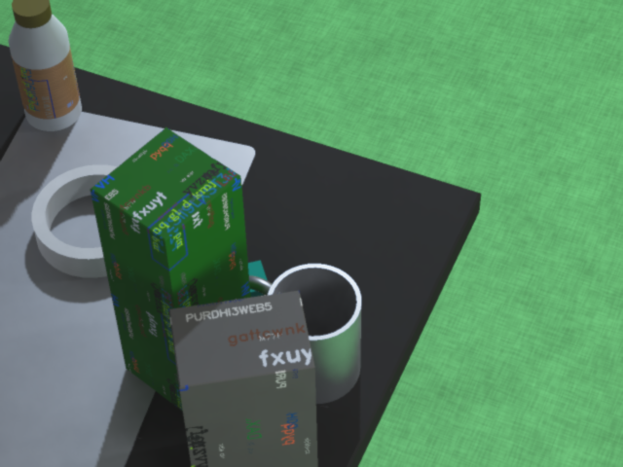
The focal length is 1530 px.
**Question:** What's the range from the camera to the surface at x=238, y=454 (cm)? Digits only.
**Answer:** 101.1

**Question:** What's the range from the camera to the bottle at x=44, y=66 (cm)? Digits only.
**Answer:** 123.7

**Question:** Report the depth value at the box at x=168, y=247. (Unit: cm) Digits only.
**Answer:** 96.0

